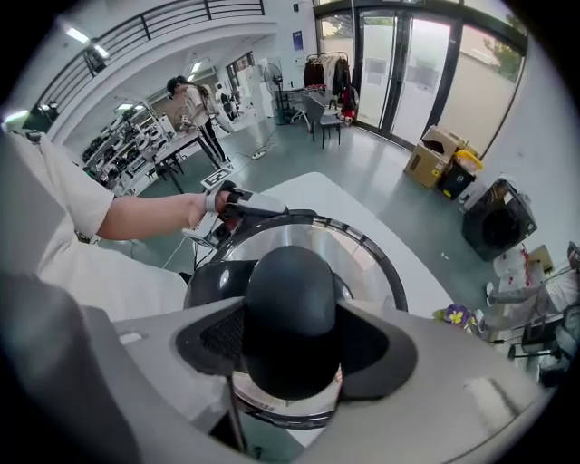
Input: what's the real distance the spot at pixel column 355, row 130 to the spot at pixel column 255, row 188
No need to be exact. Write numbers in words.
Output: eight feet
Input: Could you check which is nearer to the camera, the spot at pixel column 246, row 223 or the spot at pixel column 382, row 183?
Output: the spot at pixel column 246, row 223
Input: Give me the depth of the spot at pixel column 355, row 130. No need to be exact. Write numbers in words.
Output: eight feet
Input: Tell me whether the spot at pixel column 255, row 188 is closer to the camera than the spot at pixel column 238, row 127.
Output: yes
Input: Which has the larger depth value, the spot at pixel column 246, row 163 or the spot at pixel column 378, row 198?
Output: the spot at pixel column 246, row 163
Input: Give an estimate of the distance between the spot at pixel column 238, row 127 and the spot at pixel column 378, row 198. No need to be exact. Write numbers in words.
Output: fourteen feet
